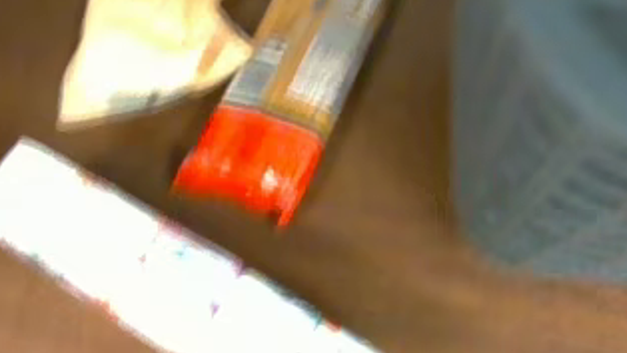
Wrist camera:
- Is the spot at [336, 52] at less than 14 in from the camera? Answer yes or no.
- no
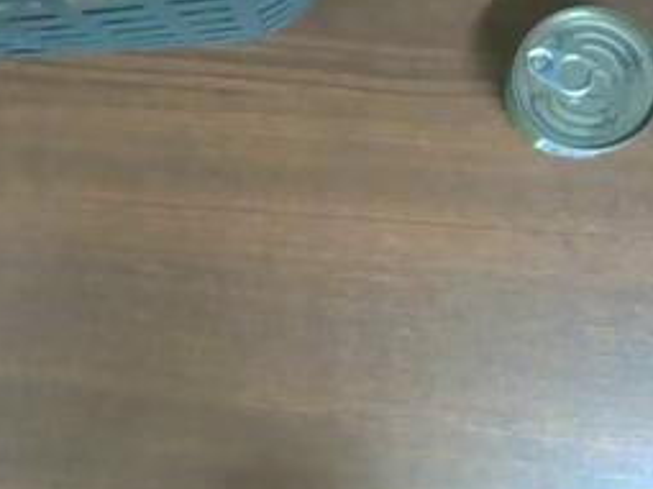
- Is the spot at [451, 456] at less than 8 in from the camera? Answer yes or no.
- no
